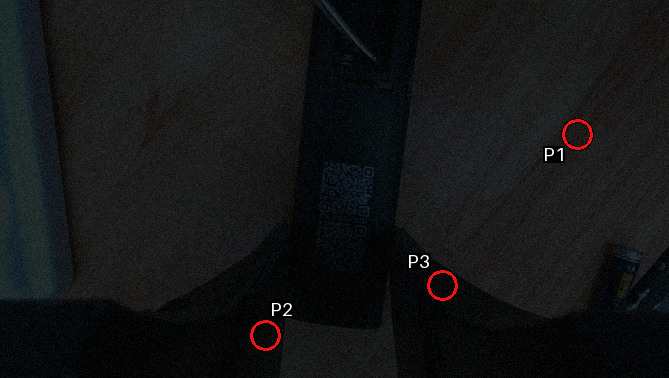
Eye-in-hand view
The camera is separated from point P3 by 90 mm.
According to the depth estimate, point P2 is 94 mm from the camera.
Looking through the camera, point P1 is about 147 mm away.
